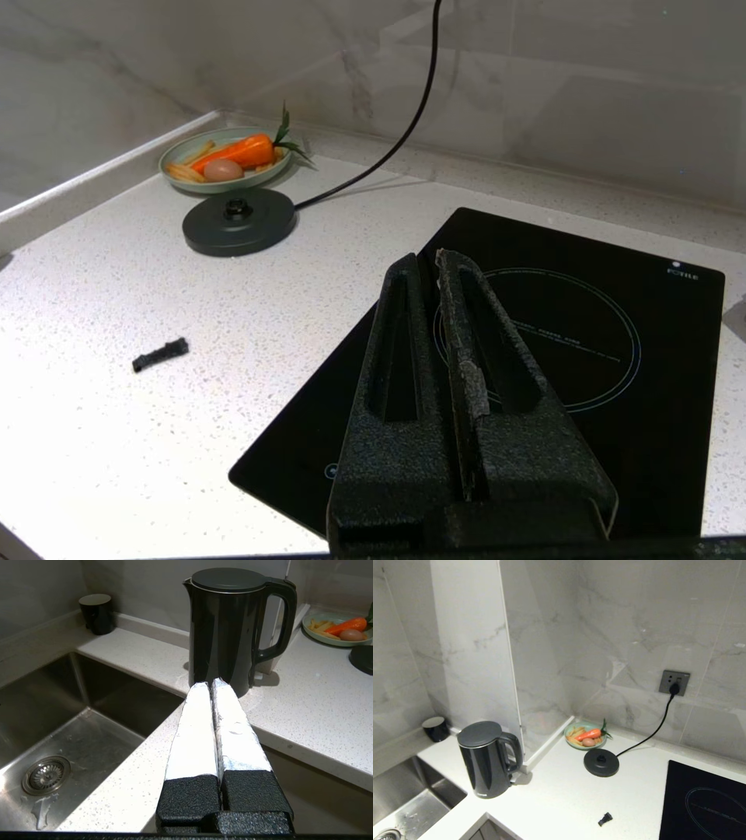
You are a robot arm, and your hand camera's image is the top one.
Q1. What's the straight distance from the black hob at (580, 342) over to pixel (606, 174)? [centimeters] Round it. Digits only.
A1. 25

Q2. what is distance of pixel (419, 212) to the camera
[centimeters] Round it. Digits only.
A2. 65

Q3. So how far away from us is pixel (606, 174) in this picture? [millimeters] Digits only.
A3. 595

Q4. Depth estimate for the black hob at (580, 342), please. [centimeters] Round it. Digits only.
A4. 45

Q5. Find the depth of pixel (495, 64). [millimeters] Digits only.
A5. 591

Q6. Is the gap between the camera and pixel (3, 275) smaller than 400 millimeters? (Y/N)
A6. N

